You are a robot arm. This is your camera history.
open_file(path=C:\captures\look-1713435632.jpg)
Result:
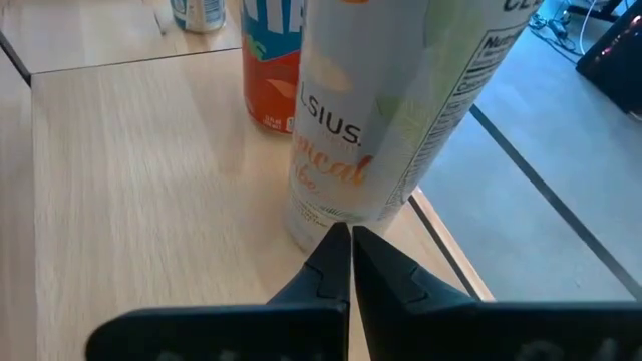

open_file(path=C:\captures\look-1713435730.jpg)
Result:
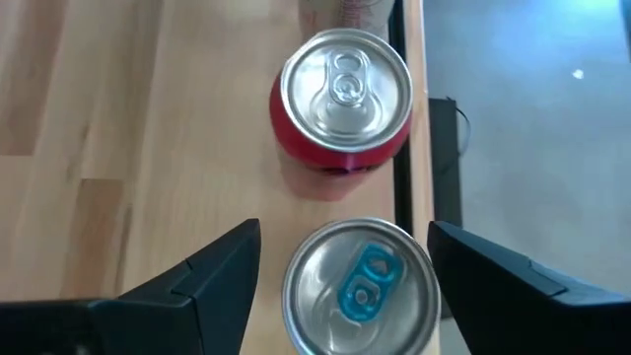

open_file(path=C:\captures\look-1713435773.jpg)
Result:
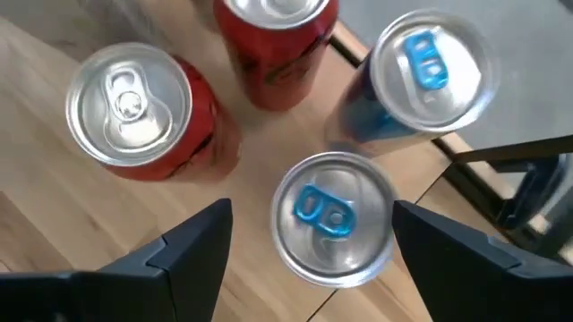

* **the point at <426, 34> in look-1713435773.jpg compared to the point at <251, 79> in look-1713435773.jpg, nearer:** The point at <426, 34> in look-1713435773.jpg
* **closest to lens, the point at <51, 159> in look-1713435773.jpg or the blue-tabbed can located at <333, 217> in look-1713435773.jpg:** The blue-tabbed can located at <333, 217> in look-1713435773.jpg
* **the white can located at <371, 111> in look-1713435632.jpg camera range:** 9.9 cm
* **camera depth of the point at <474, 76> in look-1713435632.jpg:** 8.9 cm
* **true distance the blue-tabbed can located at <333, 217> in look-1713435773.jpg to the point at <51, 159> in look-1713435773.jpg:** 30.8 cm
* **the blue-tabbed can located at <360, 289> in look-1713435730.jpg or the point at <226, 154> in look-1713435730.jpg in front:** The blue-tabbed can located at <360, 289> in look-1713435730.jpg
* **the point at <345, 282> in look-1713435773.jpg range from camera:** 11.5 cm
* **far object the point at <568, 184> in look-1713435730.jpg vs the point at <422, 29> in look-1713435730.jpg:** The point at <568, 184> in look-1713435730.jpg
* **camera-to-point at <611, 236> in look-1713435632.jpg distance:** 144.0 cm
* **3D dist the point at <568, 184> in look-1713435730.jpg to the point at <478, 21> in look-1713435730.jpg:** 76.1 cm
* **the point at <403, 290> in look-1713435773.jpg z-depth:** 28.8 cm
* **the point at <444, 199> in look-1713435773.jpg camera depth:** 28.5 cm
